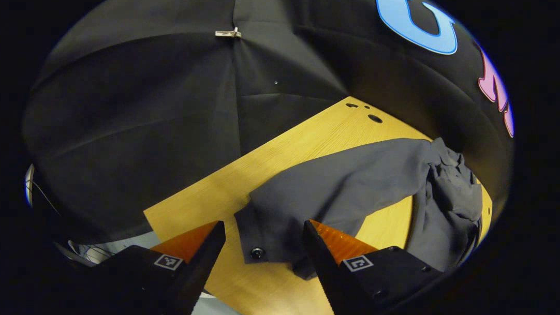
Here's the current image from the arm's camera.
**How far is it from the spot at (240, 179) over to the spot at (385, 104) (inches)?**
~23.3 in

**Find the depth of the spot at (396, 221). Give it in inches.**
~7.7 in

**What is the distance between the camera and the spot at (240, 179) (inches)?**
~9.3 in

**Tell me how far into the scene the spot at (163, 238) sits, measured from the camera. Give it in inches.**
~5.5 in

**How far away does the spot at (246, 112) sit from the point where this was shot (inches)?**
~23.7 in

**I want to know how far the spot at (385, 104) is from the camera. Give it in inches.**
~19.9 in

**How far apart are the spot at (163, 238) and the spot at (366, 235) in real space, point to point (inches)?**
~10.2 in

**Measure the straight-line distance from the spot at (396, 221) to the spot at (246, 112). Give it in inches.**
~23.5 in

